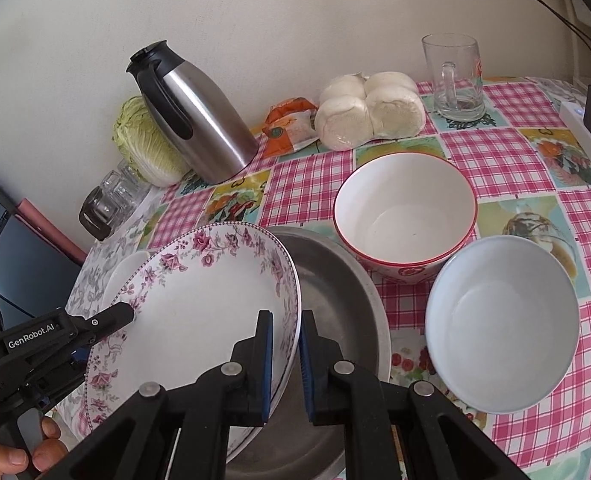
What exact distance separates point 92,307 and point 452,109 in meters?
0.737

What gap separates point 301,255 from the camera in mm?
211

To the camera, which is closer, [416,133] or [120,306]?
[120,306]

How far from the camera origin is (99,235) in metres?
0.532

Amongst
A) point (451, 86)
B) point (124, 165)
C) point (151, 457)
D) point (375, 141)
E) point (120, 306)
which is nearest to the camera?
point (151, 457)

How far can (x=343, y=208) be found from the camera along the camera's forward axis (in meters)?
0.214

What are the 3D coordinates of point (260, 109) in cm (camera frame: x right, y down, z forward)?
(-7.3, -28.9, 52.3)

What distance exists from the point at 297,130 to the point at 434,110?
219 mm

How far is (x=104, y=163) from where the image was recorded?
2.238ft

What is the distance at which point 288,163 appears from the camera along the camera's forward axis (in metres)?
0.382

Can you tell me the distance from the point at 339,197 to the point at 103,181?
2.366ft

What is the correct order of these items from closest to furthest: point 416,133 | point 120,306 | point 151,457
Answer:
point 151,457 < point 120,306 < point 416,133

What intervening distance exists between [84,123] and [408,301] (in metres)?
0.914

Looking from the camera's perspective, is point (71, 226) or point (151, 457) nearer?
point (151, 457)

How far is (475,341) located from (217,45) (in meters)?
0.596

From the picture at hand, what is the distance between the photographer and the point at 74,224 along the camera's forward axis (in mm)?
1028

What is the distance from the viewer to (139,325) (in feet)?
0.609

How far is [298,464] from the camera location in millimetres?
117

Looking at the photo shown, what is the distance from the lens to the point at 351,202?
0.223 m

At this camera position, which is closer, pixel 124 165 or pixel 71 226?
pixel 124 165

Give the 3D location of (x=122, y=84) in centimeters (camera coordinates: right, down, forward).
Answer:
(-42.4, -39.8, 46.2)

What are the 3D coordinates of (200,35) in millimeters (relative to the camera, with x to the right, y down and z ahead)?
(-181, -414, 380)

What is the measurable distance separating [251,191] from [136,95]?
1.483 ft
